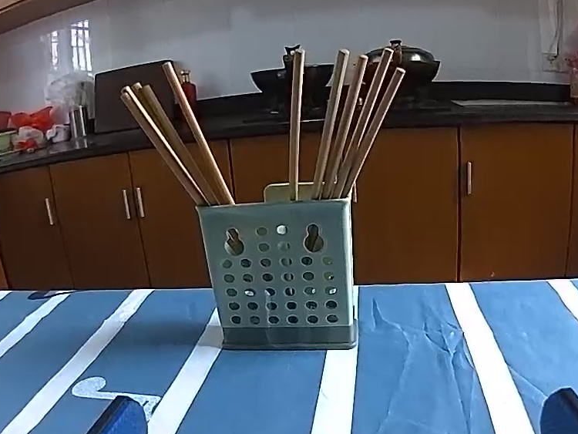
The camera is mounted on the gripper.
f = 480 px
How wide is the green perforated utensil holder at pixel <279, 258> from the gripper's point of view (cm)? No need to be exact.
around 13 cm
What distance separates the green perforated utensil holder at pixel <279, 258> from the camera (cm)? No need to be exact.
around 41 cm
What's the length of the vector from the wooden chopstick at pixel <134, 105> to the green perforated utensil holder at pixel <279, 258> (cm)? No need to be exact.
around 18 cm
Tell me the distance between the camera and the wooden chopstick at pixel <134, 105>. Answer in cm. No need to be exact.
around 33 cm
